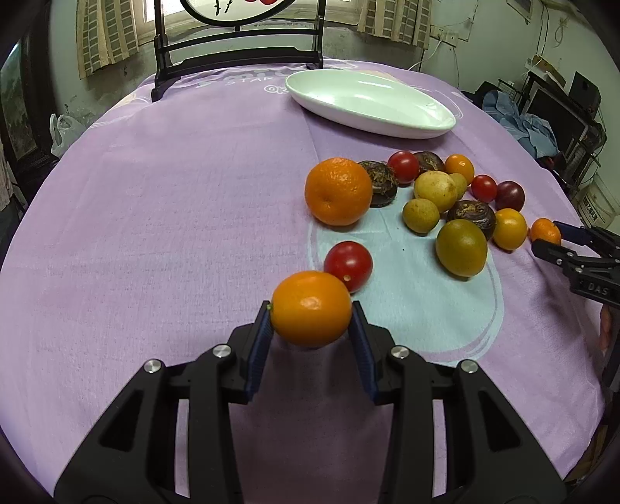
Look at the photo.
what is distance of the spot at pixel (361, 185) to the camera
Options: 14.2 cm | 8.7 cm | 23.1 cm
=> 14.2 cm
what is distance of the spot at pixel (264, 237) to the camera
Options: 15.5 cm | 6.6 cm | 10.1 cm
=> 15.5 cm
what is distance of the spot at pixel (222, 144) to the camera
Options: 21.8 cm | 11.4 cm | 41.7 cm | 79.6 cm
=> 21.8 cm
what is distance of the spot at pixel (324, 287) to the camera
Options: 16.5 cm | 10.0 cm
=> 10.0 cm
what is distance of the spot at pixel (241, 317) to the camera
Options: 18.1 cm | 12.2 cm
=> 12.2 cm
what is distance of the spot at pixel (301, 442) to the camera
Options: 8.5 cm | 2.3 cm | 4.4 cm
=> 8.5 cm
